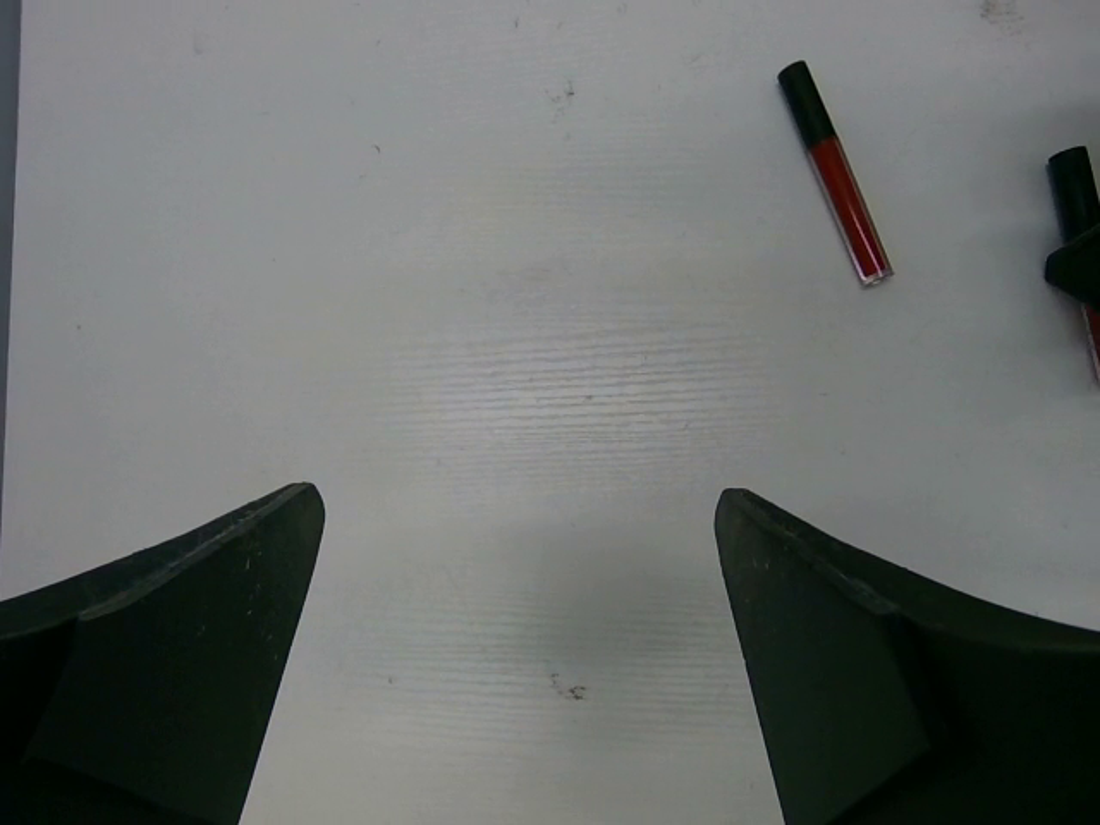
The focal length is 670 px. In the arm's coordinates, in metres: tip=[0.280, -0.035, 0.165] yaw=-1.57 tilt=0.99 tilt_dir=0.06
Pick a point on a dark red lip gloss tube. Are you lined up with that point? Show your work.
Dark red lip gloss tube: pixel (796, 81)
Where the gripper would land if lowered vertically: (561, 498)
Offset right in the image ≈ 0.104 m
Offset up in the image ≈ 0.181 m
Image right, in the arm's axes = (cos(yaw), sin(yaw)) = (cos(-1.57), sin(-1.57)) = (0.001, -1.000)
Image up, in the arm's axes = (-sin(yaw), cos(yaw)) = (1.000, 0.001)
Move = offset right × image right + offset up × image up = 0.104 × (0.001, -1.000) + 0.181 × (1.000, 0.001) = (0.181, -0.104) m
Goal = tip + move = (0.280, -0.035) + (0.181, -0.104) = (0.461, -0.139) m
Length of the move = √(0.181² + (-0.104)²) = 0.209 m
Lined up (within 0.02 m)? 0.209 ≥ 0.02, so no
